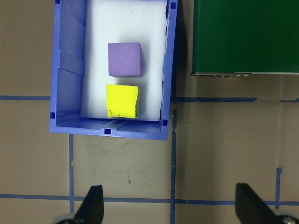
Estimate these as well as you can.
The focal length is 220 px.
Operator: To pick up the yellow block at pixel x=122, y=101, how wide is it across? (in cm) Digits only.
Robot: 6.1
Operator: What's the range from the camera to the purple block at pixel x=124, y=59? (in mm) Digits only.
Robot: 411
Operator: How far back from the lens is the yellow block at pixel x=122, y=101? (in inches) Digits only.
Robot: 16.3
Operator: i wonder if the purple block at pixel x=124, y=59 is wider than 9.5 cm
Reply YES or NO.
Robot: NO
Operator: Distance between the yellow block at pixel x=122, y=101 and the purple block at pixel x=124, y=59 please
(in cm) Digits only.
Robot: 7.9
